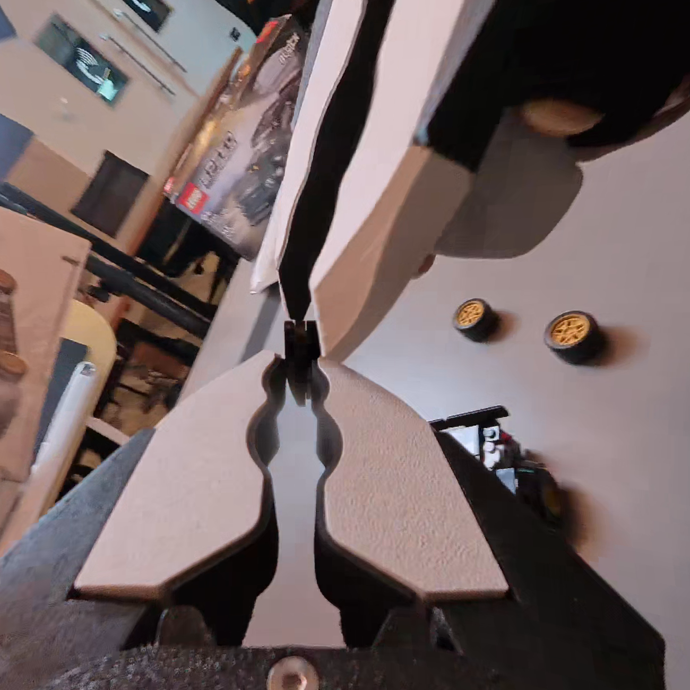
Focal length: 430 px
Is pixel (197, 32) less than 950 centimeters away from where the picture was taken?
Answer: yes
Is pixel (61, 566) less than 4 centimeters away from where the picture was taken?
Answer: no
Is pixel (545, 18) less than 20 centimeters away from where the picture was taken?
Answer: yes
Is pixel (682, 220) less than 46 centimeters away from where the picture was taken?
Answer: yes
Is pixel (378, 668) less than 12 centimeters away from where the picture was taken?
Answer: yes
Is pixel (243, 104) less than 20 centimeters away from where the picture was taken?
Answer: no
is pixel (489, 587) further away than 4 centimeters from cam
Answer: yes
Work out how far pixel (489, 587) is from pixel (545, 18). Reply in plain English.
Answer: About 9.0 centimeters, straight-line.
